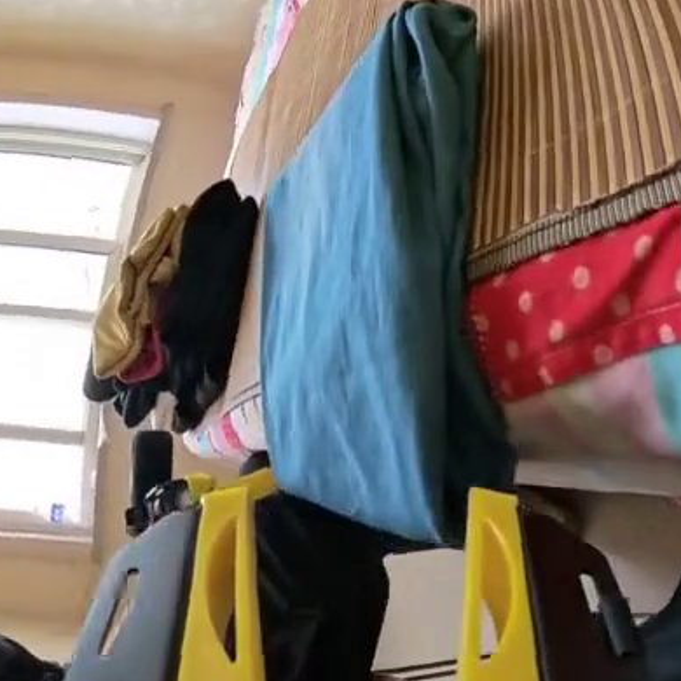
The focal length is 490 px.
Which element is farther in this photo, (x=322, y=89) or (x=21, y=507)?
(x=21, y=507)

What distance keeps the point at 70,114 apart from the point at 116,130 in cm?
23.2

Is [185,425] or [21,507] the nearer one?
[185,425]

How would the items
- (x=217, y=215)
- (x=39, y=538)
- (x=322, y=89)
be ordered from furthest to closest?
(x=39, y=538)
(x=217, y=215)
(x=322, y=89)

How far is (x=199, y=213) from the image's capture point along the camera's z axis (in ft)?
3.09

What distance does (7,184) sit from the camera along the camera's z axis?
6.942 ft

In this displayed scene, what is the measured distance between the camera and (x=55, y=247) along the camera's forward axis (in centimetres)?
211.4

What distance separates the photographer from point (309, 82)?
0.77 m

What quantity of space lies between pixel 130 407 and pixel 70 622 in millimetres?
1200

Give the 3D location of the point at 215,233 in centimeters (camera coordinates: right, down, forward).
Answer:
(-23.3, -21.1, 94.2)

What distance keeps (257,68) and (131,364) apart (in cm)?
103.9

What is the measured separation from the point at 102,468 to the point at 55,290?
2.889ft

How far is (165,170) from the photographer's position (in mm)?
2123

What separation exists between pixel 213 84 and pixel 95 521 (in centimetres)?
204.8

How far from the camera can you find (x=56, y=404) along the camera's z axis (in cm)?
199.1

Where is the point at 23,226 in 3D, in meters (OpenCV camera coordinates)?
(-1.458, -0.634, 2.099)

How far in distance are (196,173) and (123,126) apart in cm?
47.9

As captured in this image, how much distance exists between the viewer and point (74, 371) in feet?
6.74

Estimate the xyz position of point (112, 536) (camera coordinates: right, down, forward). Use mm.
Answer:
(-947, 741, 1767)

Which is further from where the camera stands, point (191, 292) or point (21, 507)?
point (21, 507)

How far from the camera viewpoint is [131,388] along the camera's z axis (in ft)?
3.67

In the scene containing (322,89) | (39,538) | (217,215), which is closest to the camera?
(322,89)

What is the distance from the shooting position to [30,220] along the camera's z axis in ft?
6.94
